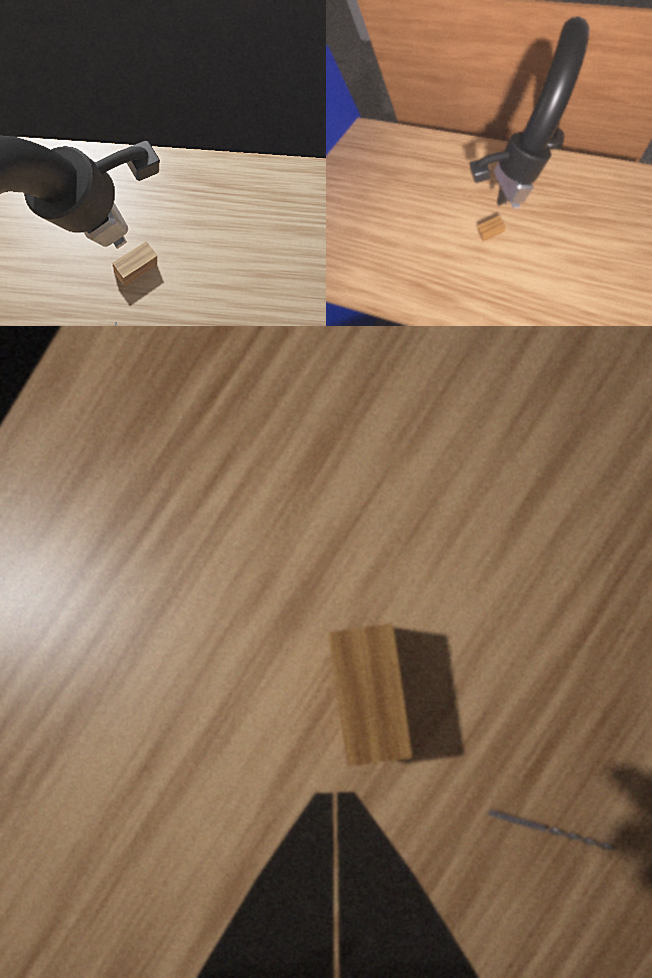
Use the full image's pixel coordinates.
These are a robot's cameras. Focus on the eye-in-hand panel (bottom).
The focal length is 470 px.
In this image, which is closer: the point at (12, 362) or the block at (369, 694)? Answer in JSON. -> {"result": "block at (369, 694)"}
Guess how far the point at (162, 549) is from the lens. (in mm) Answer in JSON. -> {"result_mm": 226}
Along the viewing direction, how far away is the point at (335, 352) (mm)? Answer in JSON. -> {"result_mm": 220}
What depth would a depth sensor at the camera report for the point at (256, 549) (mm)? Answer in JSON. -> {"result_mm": 223}
